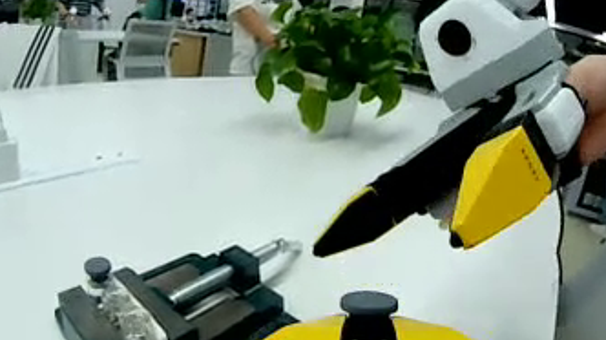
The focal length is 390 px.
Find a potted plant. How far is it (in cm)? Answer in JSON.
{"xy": [336, 55], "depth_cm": 74.5}
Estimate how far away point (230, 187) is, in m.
0.49
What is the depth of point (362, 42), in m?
0.75
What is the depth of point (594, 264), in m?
0.36
